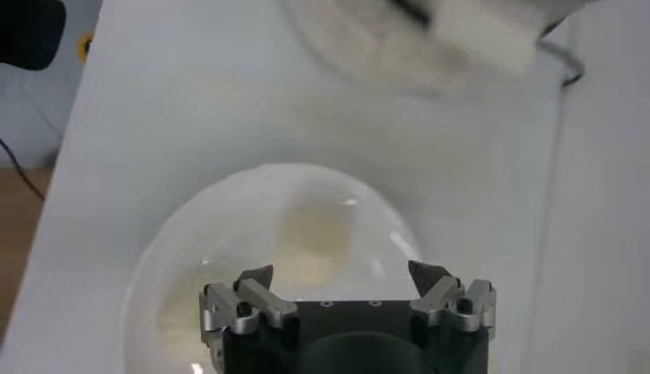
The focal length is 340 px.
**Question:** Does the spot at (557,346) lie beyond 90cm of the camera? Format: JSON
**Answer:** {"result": false}

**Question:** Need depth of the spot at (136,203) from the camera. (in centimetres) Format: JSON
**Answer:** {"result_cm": 31.7}

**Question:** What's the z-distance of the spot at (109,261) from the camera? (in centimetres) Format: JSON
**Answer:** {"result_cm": 30.8}

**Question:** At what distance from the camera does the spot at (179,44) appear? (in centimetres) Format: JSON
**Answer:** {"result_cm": 33.5}

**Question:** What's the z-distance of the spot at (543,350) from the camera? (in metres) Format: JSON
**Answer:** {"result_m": 0.441}

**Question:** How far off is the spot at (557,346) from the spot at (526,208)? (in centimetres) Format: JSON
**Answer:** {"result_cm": 18.0}

